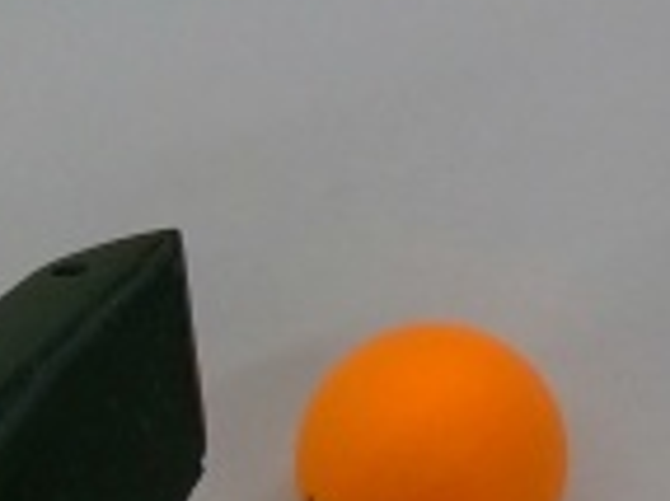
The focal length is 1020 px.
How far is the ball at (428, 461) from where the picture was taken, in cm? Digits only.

13.7

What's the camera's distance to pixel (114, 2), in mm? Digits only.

235

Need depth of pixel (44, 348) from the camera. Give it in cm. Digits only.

7.9

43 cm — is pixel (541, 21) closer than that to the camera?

Yes.

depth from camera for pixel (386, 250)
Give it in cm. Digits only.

19.8

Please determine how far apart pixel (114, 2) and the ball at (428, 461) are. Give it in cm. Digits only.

14.1

